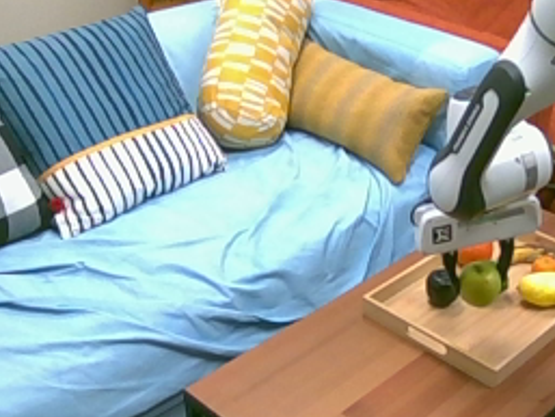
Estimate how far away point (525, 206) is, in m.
1.317
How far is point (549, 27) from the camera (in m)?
0.944
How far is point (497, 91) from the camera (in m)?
1.009
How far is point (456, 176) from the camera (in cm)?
111.1
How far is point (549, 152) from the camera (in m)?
1.157
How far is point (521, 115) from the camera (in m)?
1.012
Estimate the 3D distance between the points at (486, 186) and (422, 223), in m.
0.206
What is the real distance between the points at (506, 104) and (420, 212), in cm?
32.1
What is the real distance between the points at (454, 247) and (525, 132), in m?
0.238
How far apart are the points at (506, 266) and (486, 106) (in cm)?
41.0
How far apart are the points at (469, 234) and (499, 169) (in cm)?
21.1
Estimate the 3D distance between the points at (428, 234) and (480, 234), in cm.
8.5
